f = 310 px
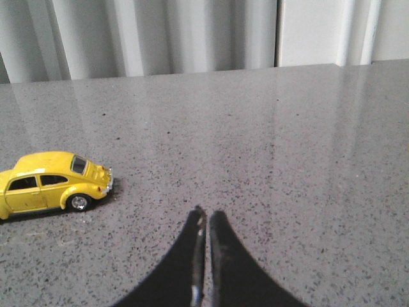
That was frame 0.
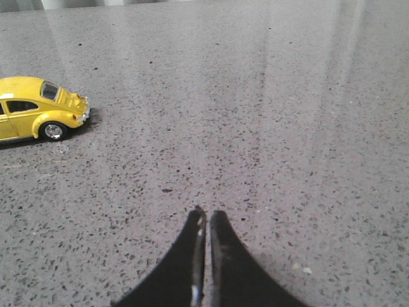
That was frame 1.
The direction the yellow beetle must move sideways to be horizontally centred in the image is right.
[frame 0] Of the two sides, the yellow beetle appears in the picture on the left.
